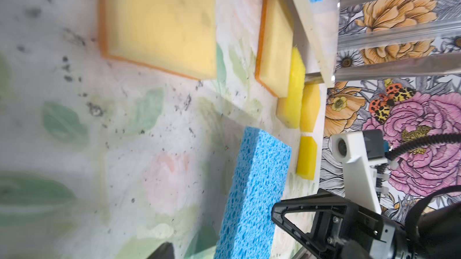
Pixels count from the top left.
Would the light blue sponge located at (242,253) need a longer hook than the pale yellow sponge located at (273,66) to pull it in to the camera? no
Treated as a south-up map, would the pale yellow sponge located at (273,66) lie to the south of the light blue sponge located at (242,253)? yes
